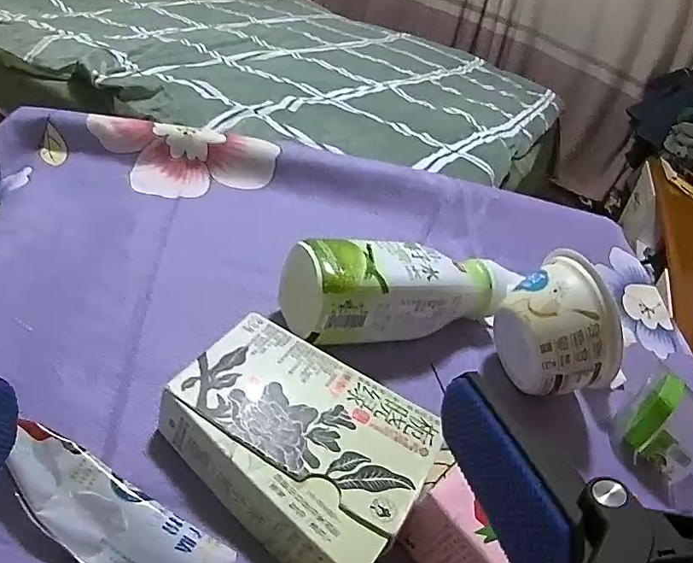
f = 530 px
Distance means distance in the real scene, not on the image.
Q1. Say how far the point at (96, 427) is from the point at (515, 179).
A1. 1.22 m

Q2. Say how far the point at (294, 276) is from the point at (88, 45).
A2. 1.13 m

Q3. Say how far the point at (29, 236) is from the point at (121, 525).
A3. 0.21 m

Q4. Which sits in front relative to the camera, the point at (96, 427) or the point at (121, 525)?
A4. the point at (121, 525)

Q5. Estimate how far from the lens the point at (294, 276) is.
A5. 0.29 m

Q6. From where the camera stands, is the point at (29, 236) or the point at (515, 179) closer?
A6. the point at (29, 236)

